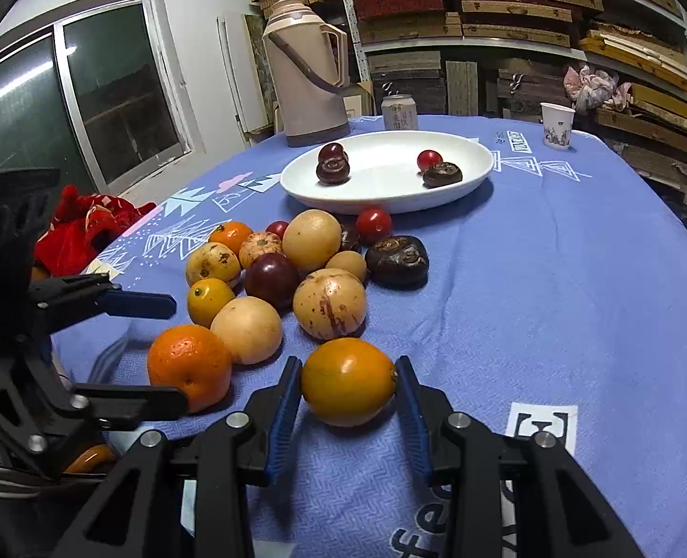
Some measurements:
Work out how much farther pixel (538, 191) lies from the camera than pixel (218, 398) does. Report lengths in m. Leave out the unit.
0.139
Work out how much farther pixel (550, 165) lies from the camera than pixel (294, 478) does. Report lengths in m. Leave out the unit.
0.228
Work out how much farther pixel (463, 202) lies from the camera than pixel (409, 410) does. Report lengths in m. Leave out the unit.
0.188
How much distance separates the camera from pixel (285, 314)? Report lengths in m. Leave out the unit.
0.196
